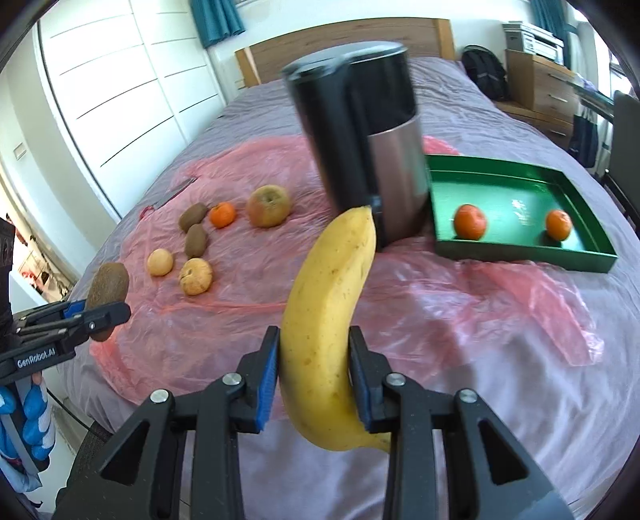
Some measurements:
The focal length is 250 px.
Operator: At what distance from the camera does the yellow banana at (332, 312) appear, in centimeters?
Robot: The depth is 10.2cm.
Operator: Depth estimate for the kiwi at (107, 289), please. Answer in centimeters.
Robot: Approximately 14.6cm.
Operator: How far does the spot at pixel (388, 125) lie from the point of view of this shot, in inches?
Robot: About 7.5in from the camera.
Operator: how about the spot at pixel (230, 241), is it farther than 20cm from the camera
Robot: yes
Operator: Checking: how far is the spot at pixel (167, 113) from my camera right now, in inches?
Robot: It's about 42.7in away.
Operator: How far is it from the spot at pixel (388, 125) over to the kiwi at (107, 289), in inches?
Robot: About 11.0in.
